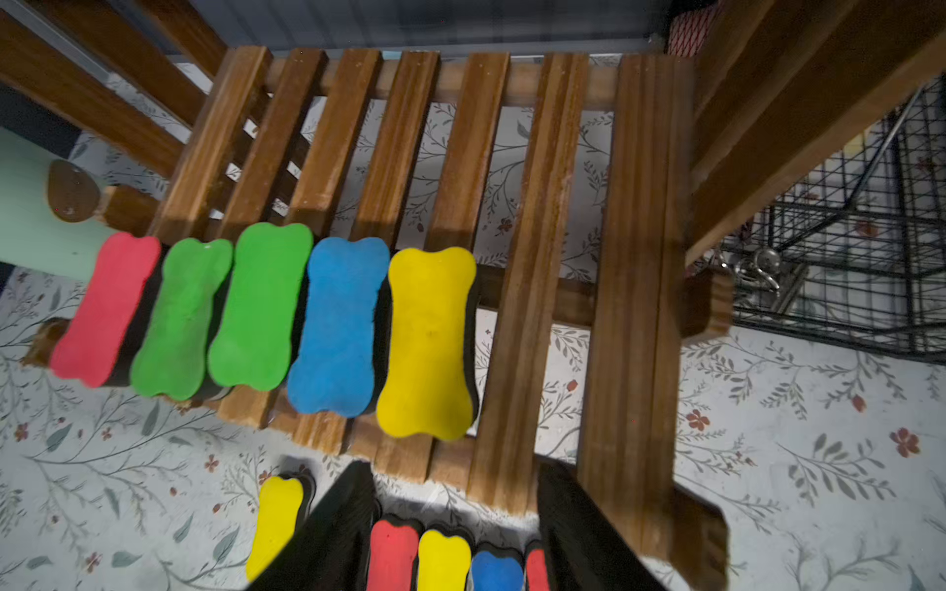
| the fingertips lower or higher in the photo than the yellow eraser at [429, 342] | Lower. |
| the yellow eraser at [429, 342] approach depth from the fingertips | 0.05 m. |
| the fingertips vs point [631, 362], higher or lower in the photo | Lower. |
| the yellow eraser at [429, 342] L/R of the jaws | Left. |
